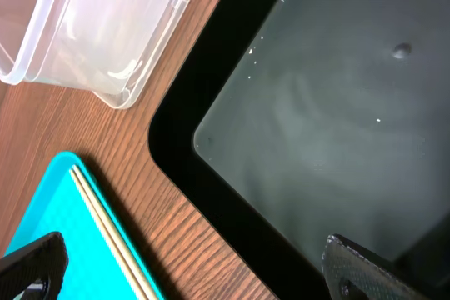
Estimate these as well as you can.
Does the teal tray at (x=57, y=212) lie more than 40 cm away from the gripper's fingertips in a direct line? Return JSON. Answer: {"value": false}
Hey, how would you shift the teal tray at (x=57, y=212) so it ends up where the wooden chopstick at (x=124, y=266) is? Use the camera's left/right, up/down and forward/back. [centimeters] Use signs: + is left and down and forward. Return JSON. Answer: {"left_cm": -10.3, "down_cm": 2.8, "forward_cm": -8.3}
